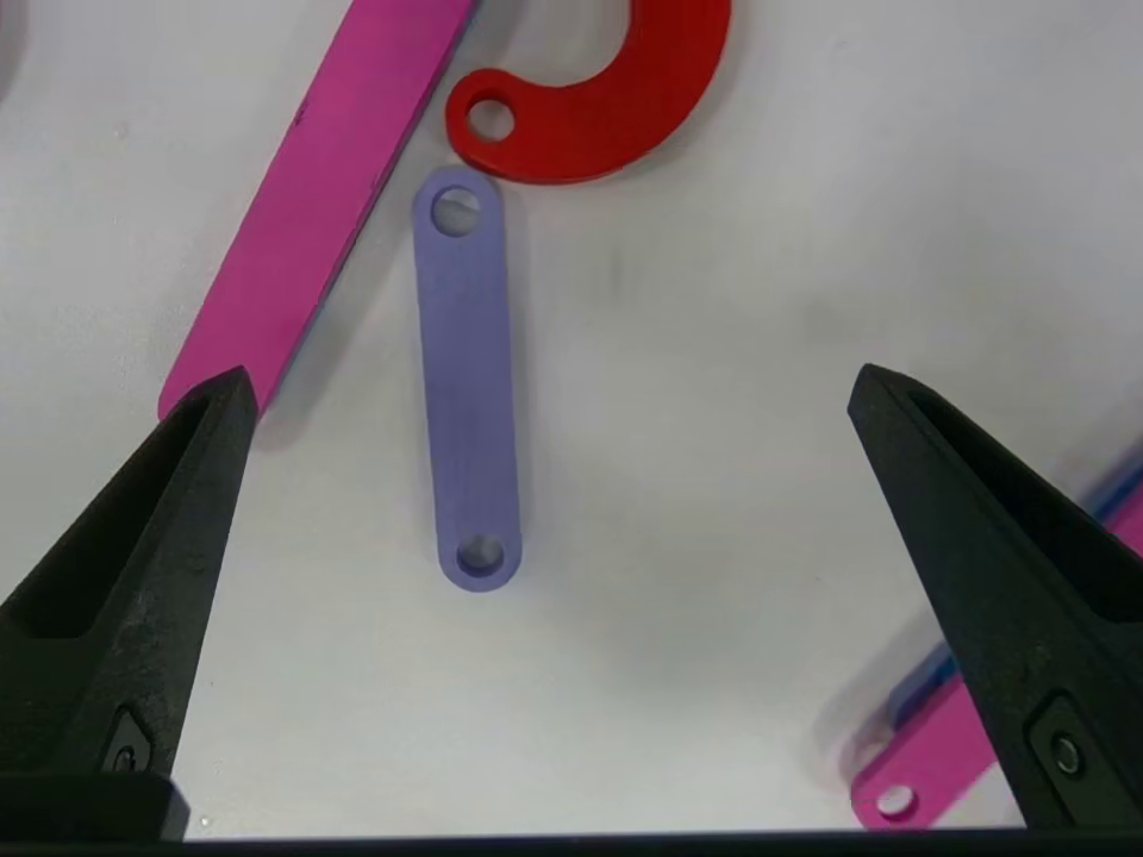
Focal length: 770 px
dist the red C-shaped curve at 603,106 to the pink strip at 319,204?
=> 2.3 inches
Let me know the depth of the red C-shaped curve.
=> 6.0 inches
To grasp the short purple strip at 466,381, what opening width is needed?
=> 0.7 inches
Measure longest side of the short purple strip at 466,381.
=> 3.5 inches
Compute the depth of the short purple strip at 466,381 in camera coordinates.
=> 6.3 inches
